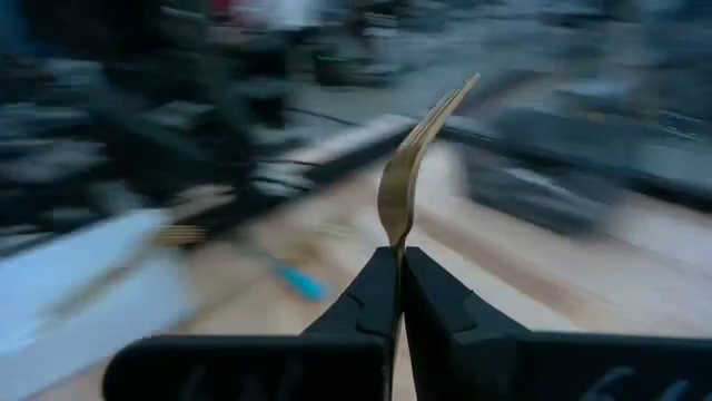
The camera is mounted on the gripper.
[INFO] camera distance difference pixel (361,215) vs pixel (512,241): 10.1 cm.
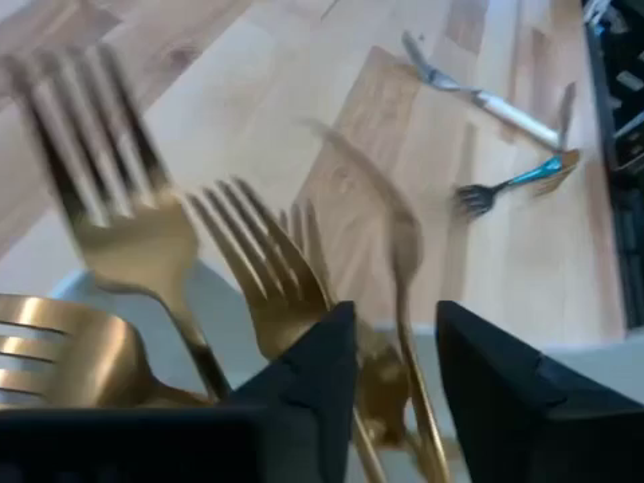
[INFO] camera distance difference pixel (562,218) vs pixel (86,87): 9.7 cm.
